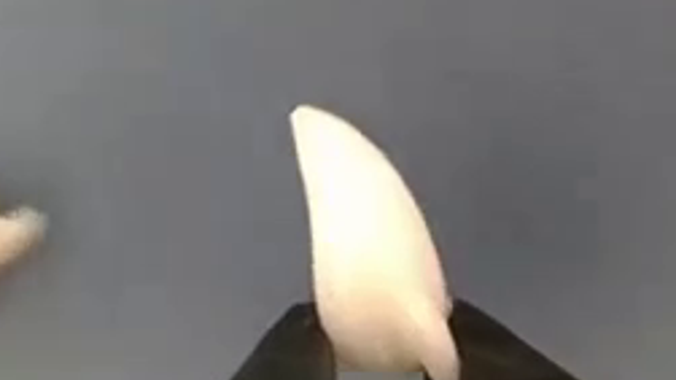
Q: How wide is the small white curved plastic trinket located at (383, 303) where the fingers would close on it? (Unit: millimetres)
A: Something like 13 millimetres.
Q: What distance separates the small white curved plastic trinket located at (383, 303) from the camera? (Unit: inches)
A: About 3.8 inches.
